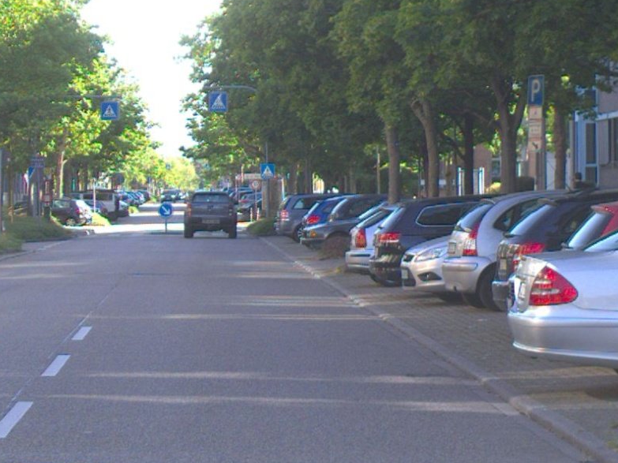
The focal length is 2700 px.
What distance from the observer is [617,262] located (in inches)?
769

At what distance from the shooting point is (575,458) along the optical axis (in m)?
16.1

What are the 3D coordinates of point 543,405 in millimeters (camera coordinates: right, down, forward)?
(1719, 1271, 19894)

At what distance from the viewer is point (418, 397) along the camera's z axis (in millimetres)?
20989

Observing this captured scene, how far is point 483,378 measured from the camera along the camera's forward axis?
75.7ft

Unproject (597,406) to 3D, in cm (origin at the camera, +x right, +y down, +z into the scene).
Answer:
(207, 125, 1953)

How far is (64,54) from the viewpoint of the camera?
74.2 meters

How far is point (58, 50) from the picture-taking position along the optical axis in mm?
77752

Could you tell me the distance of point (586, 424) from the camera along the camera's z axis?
713 inches

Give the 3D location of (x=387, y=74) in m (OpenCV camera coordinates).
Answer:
(1.48, -2.92, 50.73)

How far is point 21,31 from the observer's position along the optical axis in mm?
74271

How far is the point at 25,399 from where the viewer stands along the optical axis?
66.5 ft
